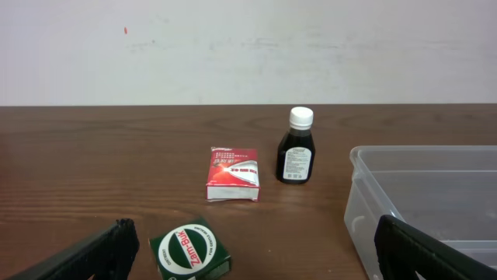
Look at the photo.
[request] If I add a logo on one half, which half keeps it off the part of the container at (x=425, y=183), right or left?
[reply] left
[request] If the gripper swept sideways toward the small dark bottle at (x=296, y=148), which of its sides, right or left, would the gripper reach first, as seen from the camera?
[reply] left
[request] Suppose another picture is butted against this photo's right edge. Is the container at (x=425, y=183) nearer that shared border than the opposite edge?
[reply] yes
